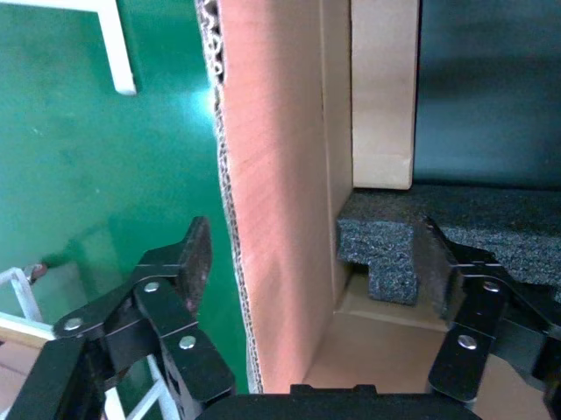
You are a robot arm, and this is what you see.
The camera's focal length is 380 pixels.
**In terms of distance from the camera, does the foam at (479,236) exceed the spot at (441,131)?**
Nope

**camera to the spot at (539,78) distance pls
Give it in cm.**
29.5cm, roughly.

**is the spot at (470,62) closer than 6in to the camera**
Nope

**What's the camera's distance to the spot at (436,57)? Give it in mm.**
Around 317mm.

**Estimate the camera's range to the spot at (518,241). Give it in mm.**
Around 264mm.

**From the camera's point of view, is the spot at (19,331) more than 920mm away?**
Yep

